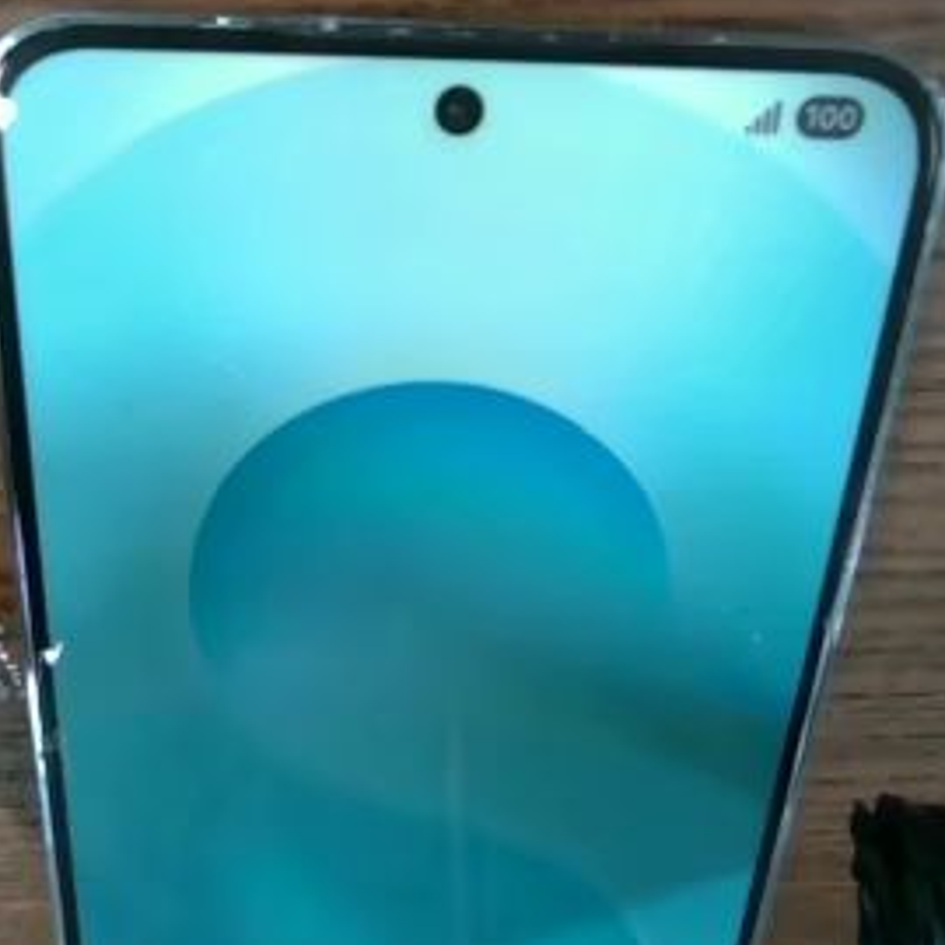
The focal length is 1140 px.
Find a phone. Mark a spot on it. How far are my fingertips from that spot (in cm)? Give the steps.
Where the fingertips would meet: pixel (348, 852), depth: about 9.5 cm
Phone: pixel (453, 288), depth: about 8.8 cm
Forward = object depth - fingertip depth = 8.8 - 9.5 = -0.7 cm
Right of the fingertips: about 0.8 cm
Down from the fingertips: about -4.6 cm
Straight-line distance = sqrt(forward^2 + right^2 + down^2) = sqrt((-0.7)^2 + 0.8^2 + (-4.6)^2) = 4.7 cm
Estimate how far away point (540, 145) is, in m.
0.083
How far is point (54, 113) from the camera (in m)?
0.082
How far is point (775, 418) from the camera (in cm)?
9.2
